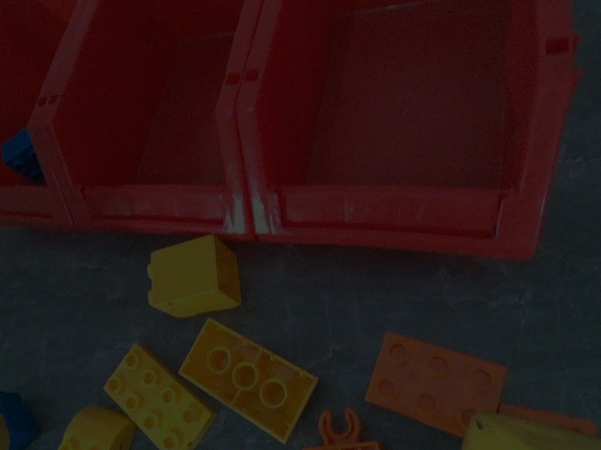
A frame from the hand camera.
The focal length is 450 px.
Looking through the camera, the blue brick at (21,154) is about 0.325 metres away.
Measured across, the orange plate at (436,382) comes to 0.032 metres.
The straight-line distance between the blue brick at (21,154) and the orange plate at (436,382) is 0.304 metres.
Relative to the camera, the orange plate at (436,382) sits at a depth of 0.183 metres.
